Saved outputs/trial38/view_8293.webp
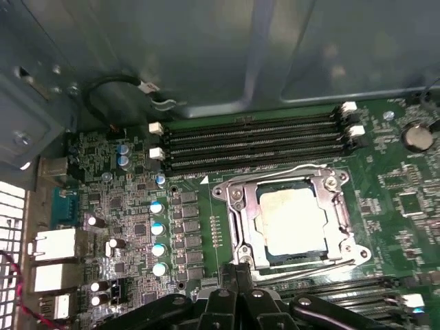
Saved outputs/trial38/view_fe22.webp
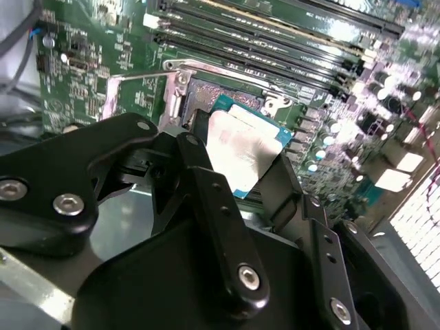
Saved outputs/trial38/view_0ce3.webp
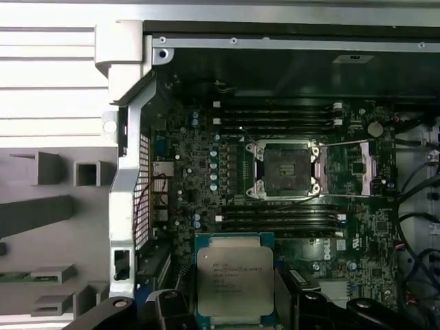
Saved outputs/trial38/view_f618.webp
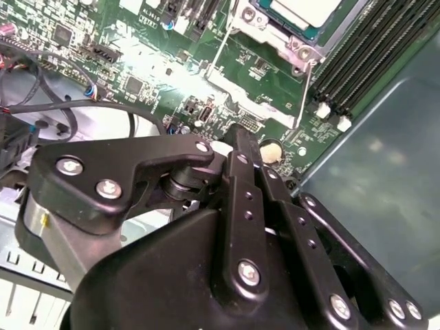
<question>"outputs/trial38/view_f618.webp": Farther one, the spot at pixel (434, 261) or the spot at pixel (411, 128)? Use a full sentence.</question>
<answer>Between the spot at pixel (434, 261) and the spot at pixel (411, 128), the greater distance from the camera belongs to the spot at pixel (411, 128).</answer>
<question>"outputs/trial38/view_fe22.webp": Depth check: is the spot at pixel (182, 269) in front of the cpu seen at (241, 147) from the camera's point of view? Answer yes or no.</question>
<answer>Yes</answer>
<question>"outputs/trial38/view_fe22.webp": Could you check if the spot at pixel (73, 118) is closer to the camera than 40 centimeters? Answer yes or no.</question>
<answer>Yes</answer>
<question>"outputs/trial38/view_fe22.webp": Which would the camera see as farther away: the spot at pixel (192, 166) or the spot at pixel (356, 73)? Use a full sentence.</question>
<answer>Of the spot at pixel (192, 166) and the spot at pixel (356, 73), the more distant from the viewpoint is the spot at pixel (356, 73).</answer>
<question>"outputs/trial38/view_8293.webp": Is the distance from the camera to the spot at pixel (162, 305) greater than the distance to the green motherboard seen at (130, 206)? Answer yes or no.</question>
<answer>No</answer>
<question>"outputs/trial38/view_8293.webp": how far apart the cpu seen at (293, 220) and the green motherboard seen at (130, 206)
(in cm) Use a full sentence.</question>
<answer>A straight line from the cpu seen at (293, 220) to the green motherboard seen at (130, 206) would be 11.7 centimeters long.</answer>
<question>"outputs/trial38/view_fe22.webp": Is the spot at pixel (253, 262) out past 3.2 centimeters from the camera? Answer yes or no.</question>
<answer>Yes</answer>
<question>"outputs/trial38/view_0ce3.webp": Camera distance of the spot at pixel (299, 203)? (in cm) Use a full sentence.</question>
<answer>The estimated depth of the spot at pixel (299, 203) from the camera is 33.9 centimeters.</answer>
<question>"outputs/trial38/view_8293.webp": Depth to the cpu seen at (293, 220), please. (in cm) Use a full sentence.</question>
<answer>The distance between the lens and the cpu seen at (293, 220) is 18.8 centimeters.</answer>
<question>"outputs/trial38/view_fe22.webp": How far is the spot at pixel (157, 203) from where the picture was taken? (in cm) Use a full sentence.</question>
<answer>The scene depth at the spot at pixel (157, 203) is 11.1 centimeters.</answer>
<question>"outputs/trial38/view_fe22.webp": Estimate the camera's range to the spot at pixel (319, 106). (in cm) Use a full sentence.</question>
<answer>The range from the camera to the spot at pixel (319, 106) is 21.9 centimeters.</answer>
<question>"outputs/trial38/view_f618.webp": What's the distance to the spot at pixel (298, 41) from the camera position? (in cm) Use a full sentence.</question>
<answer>The estimated depth of the spot at pixel (298, 41) from the camera is 18.6 centimeters.</answer>
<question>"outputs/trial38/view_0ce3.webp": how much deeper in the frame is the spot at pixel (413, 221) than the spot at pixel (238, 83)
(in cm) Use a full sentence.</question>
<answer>The extra depth of the spot at pixel (413, 221) over the spot at pixel (238, 83) is 6.2 centimeters.</answer>
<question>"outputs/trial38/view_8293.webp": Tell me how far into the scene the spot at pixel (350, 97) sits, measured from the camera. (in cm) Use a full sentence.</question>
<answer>Measured from the camera, the spot at pixel (350, 97) is 22.1 centimeters away.</answer>
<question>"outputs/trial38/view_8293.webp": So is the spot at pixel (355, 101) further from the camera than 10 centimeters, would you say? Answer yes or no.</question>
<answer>Yes</answer>
